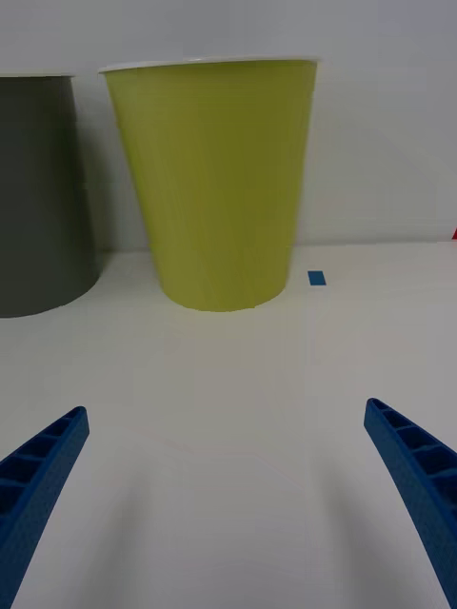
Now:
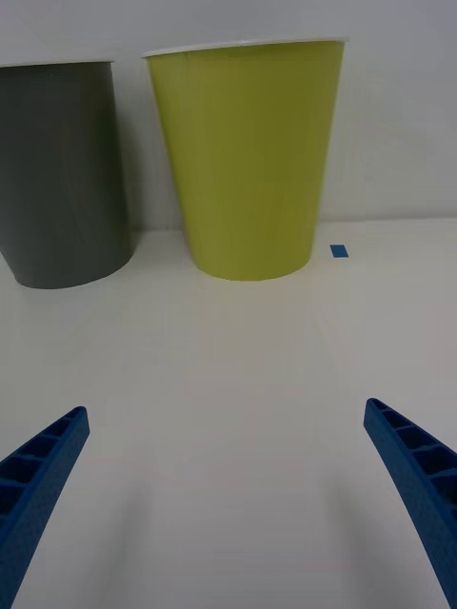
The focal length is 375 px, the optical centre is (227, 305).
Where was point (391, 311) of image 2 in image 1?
[372, 345]
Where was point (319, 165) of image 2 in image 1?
[294, 188]
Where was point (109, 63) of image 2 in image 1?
[68, 78]
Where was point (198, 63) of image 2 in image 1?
[160, 79]
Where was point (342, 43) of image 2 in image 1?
[314, 63]
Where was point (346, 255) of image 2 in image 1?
[323, 283]
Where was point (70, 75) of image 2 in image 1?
[21, 89]
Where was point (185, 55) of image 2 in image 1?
[146, 71]
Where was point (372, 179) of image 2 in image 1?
[350, 201]
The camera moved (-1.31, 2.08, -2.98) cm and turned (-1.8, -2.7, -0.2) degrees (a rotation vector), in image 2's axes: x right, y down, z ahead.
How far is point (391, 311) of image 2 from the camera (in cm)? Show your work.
In image 1: (372, 345)
Lens distortion: small
Corrected for the turn = (372, 345) rotated by (1.8, 2.7, 0.2) degrees = (392, 334)
Shift in y = 334 - 311 = 23 px
Pixels from centre = 334 - 305 = 29 px
Depth = (focal length * move down - pixels from centre * move ahead) / shift = (375 * 2.08 - 29 * (-2.98)) / 23 = (780 - (-86.42)) / 23 = 866.42 / 23 = 37.7 cm
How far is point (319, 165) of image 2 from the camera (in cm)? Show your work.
In image 1: (294, 188)
Lens distortion: small
Corrected for the turn = (294, 188) rotated by (1.8, 2.7, 0.2) degrees = (314, 174)
Shift in y = 174 - 165 = 9 px, too small to triangulate
Depth by eye ≈ 39.4 cm
